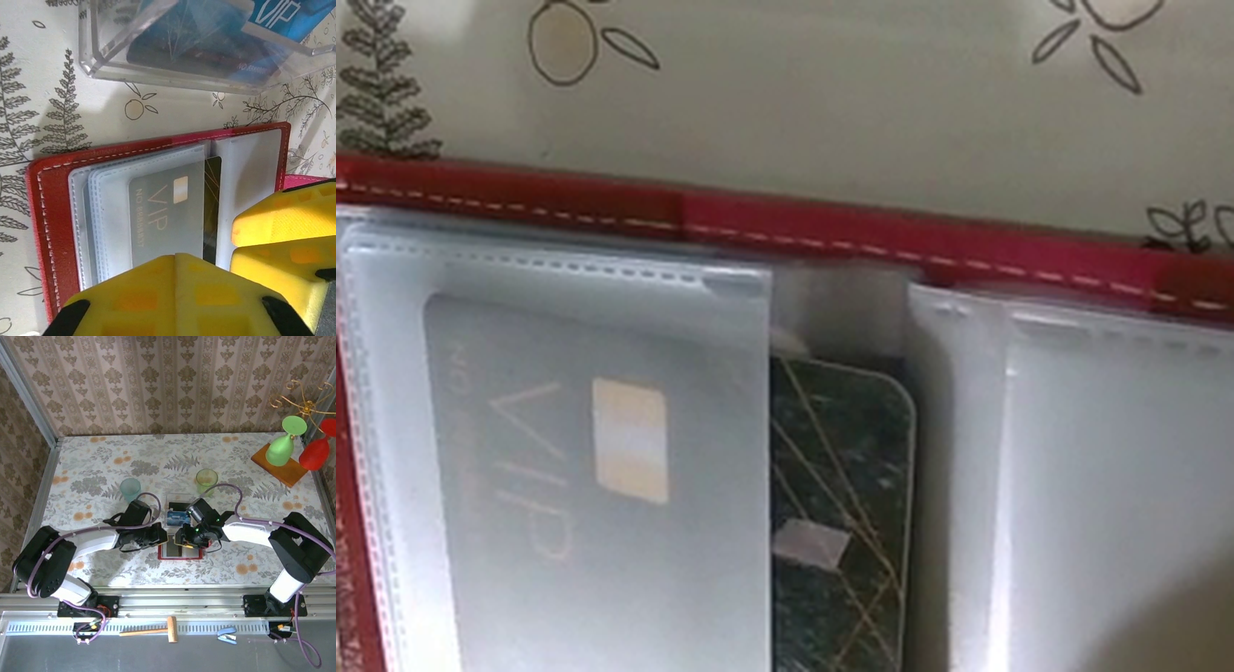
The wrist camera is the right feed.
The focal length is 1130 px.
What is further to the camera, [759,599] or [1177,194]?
[759,599]

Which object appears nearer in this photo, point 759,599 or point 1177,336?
point 1177,336

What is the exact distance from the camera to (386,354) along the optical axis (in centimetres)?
12.3

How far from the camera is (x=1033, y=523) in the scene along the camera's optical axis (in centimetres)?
8.9

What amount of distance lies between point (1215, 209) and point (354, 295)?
3.52 inches

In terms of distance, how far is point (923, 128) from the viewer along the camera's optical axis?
3.58 inches

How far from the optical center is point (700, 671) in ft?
0.360

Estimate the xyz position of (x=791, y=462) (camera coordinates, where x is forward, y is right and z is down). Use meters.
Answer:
(0.098, 0.000, 0.011)

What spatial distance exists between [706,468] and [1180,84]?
5.0 centimetres

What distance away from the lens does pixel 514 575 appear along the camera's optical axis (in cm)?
12.1

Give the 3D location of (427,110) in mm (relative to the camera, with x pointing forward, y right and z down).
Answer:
(121, -38, -24)

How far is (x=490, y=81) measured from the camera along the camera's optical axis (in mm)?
115

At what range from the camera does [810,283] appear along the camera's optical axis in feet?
0.311

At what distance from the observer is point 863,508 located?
0.313 feet

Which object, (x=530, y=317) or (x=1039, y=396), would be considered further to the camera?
(x=530, y=317)

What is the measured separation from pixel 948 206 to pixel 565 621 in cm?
6.1

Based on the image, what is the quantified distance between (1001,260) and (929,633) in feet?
0.107

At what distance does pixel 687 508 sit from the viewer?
105mm

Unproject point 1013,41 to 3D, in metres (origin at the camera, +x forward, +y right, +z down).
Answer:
(0.085, 0.017, -0.021)

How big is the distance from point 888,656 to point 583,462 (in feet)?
0.116

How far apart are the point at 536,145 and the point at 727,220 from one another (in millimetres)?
25
